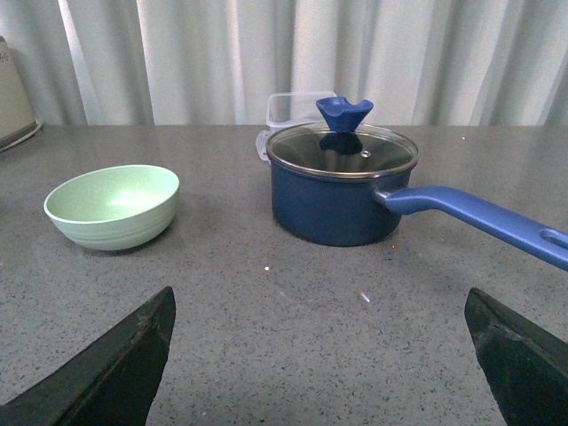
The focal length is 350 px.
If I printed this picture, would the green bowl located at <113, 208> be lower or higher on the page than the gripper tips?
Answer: higher
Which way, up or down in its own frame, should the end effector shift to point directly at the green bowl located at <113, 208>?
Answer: down
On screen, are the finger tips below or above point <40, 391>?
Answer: above
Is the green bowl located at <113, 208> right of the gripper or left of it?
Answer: left
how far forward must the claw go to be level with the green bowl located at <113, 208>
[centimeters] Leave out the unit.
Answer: 30.2
